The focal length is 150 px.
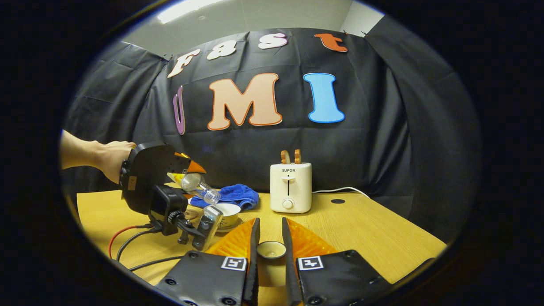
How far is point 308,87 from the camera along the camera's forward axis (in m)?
0.591

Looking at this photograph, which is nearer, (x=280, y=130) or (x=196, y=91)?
(x=280, y=130)

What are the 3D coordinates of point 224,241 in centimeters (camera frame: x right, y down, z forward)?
(-3.7, 7.7, 8.4)

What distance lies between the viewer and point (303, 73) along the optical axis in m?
0.594

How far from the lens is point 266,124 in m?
0.630

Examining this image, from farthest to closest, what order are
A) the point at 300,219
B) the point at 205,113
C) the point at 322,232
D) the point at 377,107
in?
the point at 205,113 → the point at 377,107 → the point at 300,219 → the point at 322,232

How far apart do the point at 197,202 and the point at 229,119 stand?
45.6 centimetres

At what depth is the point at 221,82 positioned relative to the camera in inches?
25.77

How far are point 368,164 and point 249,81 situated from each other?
0.743m

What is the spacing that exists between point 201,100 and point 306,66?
614 mm

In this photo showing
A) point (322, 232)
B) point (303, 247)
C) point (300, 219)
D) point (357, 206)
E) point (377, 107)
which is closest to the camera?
point (303, 247)

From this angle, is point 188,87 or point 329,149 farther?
point 188,87

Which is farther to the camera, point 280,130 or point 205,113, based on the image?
point 205,113

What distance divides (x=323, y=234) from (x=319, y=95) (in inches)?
24.30

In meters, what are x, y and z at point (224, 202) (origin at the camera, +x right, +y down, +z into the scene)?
(-0.160, 0.190, 0.427)

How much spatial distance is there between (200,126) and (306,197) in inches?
26.13

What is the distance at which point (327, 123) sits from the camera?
1.884ft

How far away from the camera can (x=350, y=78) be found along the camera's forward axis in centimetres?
53.8

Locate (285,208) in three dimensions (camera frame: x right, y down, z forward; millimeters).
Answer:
(40, 188, 386)

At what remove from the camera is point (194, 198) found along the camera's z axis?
1.470 ft

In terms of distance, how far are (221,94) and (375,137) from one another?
798 mm

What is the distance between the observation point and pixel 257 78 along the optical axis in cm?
62.7

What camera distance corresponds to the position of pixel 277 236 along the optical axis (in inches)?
10.28
